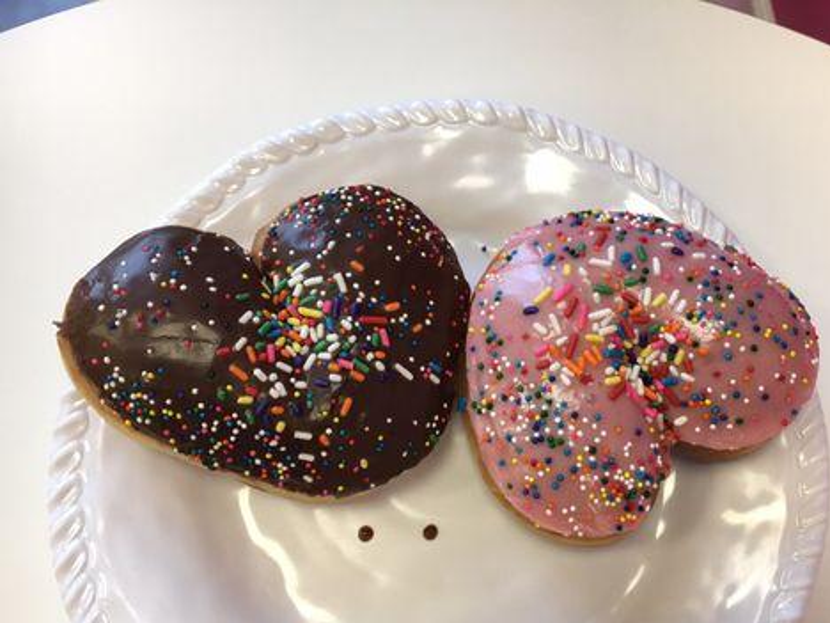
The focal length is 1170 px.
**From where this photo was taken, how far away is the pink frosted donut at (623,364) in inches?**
12.8 in

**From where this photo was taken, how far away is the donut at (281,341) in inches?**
12.8 in

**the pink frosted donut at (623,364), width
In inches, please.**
3.8 in

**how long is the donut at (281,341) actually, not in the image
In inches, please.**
4.4 in

